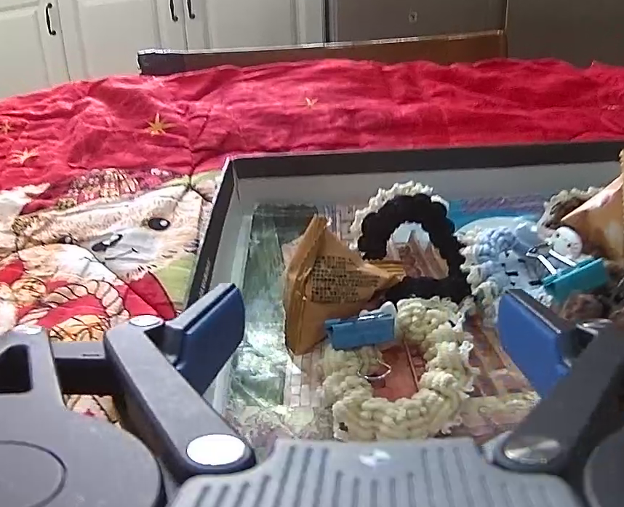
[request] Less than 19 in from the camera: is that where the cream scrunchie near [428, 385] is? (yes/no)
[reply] yes
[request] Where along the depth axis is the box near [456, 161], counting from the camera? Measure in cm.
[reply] The depth is 31.4 cm.
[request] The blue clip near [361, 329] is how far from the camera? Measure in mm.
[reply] I'd estimate 212 mm.
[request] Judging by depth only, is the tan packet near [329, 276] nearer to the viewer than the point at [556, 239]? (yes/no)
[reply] yes
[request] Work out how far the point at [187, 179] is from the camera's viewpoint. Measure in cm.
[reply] Roughly 37.5 cm.
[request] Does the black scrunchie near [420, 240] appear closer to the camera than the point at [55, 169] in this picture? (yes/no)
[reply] yes
